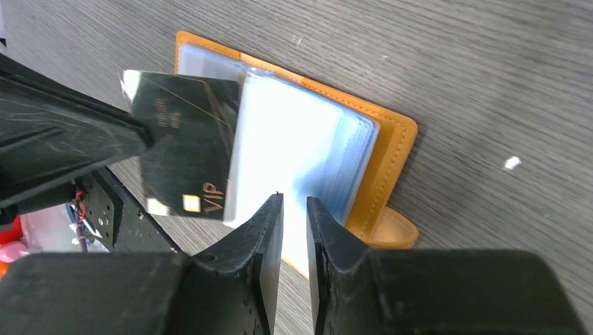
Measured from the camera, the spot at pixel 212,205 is seven inches away.
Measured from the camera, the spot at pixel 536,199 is four inches away.
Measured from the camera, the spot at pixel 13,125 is five inches away.
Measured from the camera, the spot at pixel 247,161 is six inches away.
